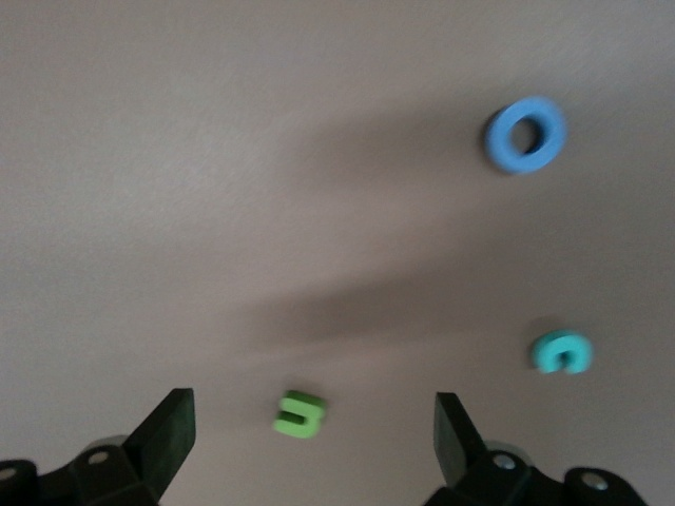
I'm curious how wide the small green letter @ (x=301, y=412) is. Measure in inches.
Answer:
The width of the small green letter @ (x=301, y=412) is 1.0in.
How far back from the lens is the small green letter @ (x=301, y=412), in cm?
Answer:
The estimated depth of the small green letter @ (x=301, y=412) from the camera is 23.3cm.
